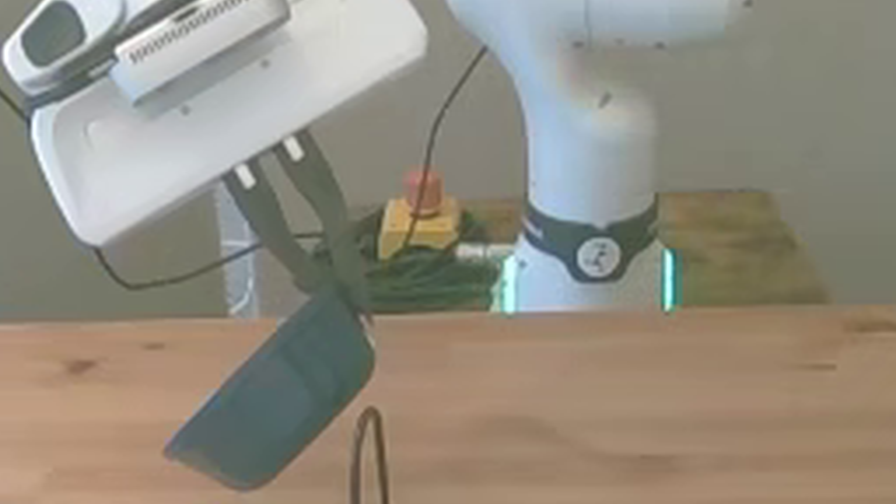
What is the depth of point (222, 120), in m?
0.668
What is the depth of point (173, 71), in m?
0.667
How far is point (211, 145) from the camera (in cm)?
66.9
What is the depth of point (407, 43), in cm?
66.9
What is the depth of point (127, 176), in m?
0.669
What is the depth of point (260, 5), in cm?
66.4
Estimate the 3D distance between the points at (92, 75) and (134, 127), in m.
0.031
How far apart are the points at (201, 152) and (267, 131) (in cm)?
3.4
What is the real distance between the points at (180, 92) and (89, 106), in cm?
4.5
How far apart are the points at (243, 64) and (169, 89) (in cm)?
3.8
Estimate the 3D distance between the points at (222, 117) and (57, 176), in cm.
8.5
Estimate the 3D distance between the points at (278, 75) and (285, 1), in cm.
3.6
